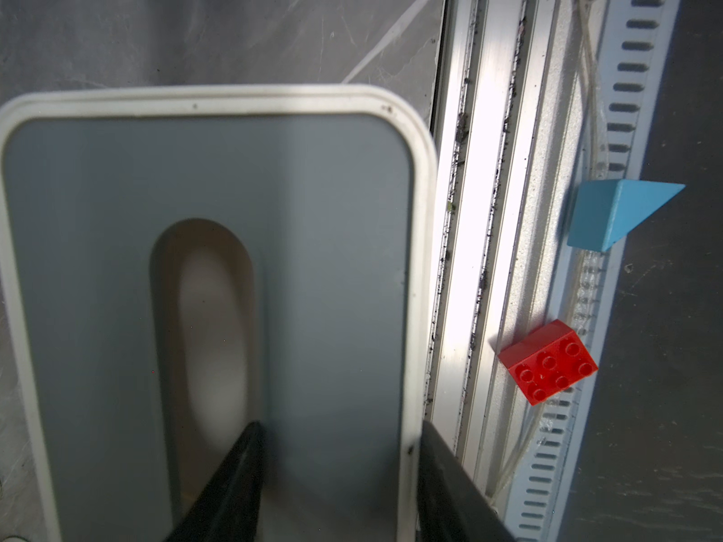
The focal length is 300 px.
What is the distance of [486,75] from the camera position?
0.651 feet

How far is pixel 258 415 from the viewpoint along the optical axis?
0.264 ft

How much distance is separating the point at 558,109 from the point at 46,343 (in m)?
0.272

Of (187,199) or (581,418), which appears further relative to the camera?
(581,418)

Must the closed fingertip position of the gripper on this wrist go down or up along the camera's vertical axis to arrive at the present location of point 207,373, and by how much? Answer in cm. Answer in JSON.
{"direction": "up", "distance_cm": 2.2}

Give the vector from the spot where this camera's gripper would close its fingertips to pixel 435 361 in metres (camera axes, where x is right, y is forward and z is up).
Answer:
(0.062, 0.141, -0.015)

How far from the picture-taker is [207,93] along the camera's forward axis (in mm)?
70

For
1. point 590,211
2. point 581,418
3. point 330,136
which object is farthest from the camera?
point 581,418

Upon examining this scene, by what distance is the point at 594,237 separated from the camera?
0.193 metres

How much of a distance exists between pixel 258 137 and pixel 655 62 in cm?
25.6

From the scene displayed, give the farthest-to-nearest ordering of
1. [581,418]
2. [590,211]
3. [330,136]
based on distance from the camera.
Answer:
1. [581,418]
2. [590,211]
3. [330,136]

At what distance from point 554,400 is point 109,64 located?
1.277 ft

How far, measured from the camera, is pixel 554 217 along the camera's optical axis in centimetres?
21.5

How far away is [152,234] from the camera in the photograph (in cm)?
7.4

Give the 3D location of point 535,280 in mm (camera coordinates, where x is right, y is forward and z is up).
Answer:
(122, 224, -6)

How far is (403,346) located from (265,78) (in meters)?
0.195

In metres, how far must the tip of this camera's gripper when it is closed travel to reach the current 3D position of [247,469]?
0.034

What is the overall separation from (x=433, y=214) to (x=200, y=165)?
0.191 feet

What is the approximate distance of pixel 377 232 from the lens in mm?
73

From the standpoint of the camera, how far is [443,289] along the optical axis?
226 mm

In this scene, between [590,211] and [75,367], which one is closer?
[75,367]

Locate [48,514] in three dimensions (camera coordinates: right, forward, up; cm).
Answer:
(-9.6, 8.7, -7.0)

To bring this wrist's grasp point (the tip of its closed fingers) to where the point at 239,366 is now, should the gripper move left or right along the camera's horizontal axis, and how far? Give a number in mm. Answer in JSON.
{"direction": "left", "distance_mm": 27}

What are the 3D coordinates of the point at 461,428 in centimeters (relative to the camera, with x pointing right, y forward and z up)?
(7.8, 24.7, -11.7)

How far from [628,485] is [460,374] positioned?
15.9cm

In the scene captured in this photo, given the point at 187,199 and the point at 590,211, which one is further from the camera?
the point at 590,211

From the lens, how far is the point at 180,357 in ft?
0.269
